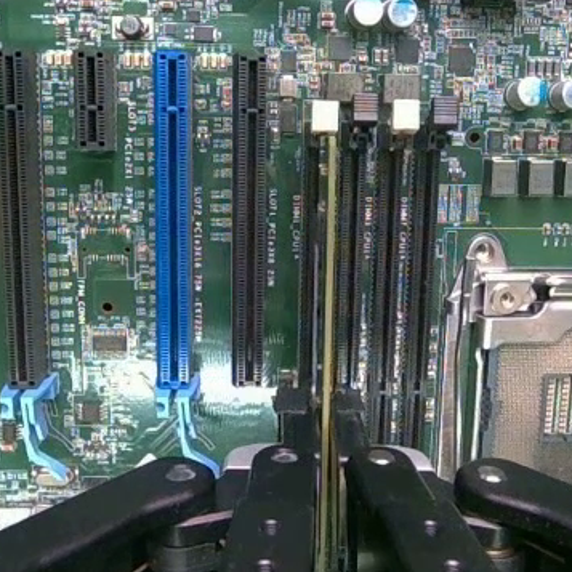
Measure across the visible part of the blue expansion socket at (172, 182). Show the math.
Actual size ≈ 9.3 cm
Edge pixels: (171, 50), (175, 391)
Size in pixels = √((175 − 171)² + (391 − 50)²) = 341 px
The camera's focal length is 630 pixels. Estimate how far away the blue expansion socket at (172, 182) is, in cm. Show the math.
Distance from the camera = focal length × actual size ÷ size in pixels = 630 × 9.3 ÷ 341 = 17.2 cm
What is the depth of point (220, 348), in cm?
18.4
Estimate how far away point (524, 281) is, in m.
0.182
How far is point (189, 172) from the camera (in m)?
0.173
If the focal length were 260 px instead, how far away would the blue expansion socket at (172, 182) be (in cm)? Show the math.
Distance from the camera = focal length × actual size ÷ size in pixels = 260 × 9.3 ÷ 341 = 7.1 cm
